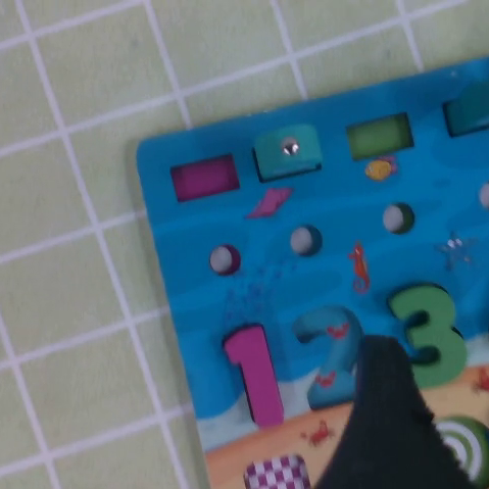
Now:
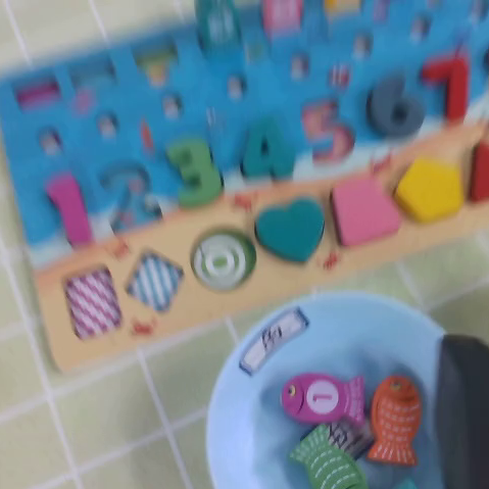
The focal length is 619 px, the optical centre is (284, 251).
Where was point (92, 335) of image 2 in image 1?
out of view
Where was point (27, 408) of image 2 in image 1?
out of view
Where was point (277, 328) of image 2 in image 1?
out of view
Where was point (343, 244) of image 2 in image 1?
out of view
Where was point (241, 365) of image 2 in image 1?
out of view
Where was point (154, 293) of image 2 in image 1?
out of view
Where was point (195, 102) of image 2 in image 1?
[432, 219]
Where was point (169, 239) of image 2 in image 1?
hidden
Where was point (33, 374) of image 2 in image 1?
out of view
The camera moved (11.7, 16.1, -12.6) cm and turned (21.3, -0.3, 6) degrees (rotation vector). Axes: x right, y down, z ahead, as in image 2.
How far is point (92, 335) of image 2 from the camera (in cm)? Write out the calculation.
In image 1: out of view, so can't triangulate
Depth by eye ≈ 32.2 cm
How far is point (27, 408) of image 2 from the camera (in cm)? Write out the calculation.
In image 1: out of view, so can't triangulate
Depth by eye ≈ 31.3 cm
